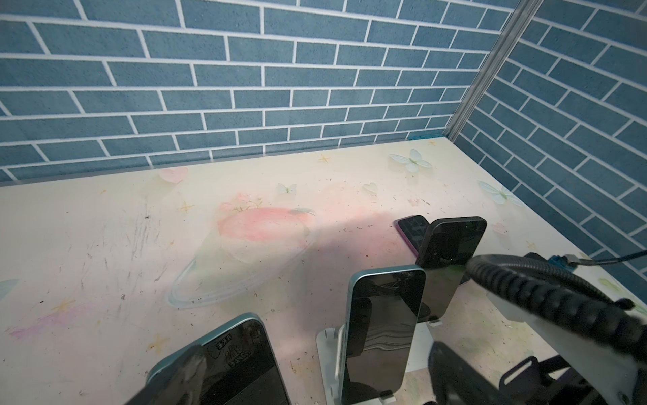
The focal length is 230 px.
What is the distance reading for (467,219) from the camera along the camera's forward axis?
0.757 ft

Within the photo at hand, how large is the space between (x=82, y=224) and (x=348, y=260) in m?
0.448

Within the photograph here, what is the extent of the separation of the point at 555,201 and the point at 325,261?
2.040ft

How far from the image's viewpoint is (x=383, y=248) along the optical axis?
429 mm

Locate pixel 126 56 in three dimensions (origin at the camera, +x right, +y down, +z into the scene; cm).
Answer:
(-30.0, -24.6, 36.3)

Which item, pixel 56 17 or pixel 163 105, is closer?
pixel 56 17

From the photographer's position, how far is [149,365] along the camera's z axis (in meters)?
0.273

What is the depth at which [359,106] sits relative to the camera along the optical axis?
1.917 feet

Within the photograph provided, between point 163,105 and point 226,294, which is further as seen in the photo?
point 163,105

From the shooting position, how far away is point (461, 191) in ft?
1.896

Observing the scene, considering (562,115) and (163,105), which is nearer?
(163,105)

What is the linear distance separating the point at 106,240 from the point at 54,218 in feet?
0.333

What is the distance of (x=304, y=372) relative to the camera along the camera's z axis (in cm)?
28.9

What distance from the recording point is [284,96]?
498mm

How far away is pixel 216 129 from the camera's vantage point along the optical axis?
49.7cm

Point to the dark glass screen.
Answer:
(241, 365)

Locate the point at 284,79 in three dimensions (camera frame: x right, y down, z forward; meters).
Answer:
(-0.063, -0.275, 0.473)

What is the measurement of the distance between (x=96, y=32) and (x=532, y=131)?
91.8 centimetres
